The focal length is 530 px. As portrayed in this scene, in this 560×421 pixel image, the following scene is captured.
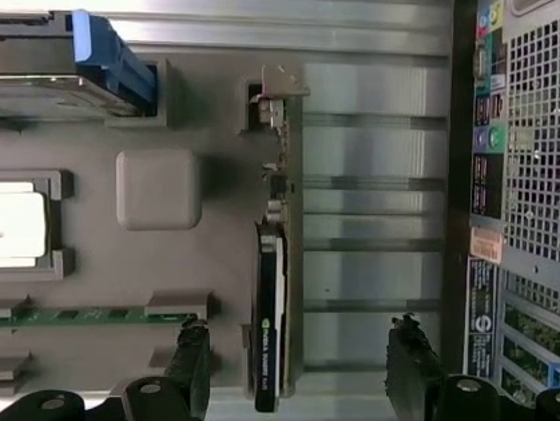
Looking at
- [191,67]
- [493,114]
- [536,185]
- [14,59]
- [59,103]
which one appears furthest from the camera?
[191,67]

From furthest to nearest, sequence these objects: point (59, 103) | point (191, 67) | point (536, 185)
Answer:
point (191, 67) > point (536, 185) > point (59, 103)

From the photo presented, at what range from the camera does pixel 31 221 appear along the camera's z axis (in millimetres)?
302

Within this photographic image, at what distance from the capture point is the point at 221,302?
33.3 centimetres

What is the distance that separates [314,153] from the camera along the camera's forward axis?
1.091 feet

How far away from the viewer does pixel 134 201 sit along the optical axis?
0.183m

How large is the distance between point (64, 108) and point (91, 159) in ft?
0.239

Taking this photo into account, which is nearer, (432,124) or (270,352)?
(270,352)

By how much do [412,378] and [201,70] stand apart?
0.800ft

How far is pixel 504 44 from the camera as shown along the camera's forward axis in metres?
0.283

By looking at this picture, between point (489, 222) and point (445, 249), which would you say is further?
point (445, 249)

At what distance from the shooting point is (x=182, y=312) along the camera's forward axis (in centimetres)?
30.9

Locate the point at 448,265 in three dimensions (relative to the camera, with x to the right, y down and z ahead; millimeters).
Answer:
(105, 34, 331)

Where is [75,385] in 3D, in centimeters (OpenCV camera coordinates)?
(-12.6, 10.7, 32.7)

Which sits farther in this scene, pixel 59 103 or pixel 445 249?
pixel 445 249

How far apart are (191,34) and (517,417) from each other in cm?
28.3

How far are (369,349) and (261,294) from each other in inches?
4.82

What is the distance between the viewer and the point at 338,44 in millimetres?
327

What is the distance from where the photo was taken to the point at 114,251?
0.323 meters

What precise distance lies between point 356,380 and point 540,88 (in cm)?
21.0

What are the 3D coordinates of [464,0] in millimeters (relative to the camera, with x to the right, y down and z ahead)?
(112, -128, 312)

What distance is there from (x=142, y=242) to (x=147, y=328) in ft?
0.171

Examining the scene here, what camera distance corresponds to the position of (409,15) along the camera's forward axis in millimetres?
328
